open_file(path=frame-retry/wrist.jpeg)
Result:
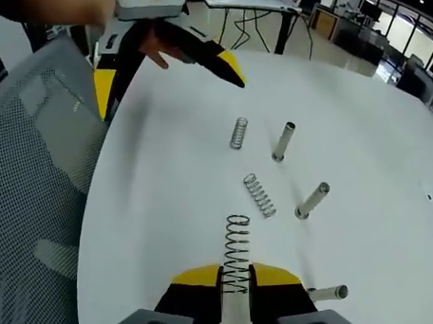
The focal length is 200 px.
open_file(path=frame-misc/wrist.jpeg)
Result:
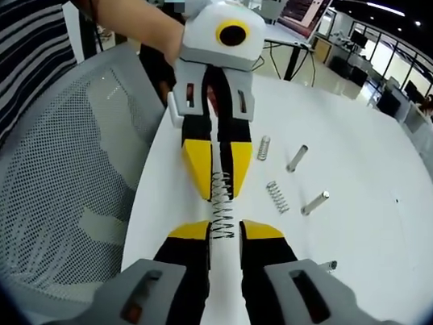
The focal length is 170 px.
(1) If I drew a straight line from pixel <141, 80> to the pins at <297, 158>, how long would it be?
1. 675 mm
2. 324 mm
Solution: 2.
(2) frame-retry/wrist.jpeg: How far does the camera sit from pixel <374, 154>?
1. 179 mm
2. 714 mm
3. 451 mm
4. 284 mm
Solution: 4.
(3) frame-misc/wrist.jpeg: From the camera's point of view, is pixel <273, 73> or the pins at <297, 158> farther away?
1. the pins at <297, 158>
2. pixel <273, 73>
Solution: 2.
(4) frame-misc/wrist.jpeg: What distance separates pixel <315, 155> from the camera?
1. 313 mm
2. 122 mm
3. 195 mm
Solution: 1.
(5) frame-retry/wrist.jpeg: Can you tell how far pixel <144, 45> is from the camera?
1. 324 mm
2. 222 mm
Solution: 2.
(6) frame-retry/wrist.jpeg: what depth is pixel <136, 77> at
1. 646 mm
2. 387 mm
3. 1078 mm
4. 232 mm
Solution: 2.
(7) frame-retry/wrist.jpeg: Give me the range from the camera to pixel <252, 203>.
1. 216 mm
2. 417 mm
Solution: 1.
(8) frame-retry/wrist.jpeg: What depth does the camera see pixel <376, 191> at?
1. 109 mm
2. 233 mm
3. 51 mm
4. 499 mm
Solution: 2.
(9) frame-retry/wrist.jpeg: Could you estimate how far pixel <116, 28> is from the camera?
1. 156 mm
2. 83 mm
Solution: 1.
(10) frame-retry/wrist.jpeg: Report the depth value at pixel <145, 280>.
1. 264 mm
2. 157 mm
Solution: 2.
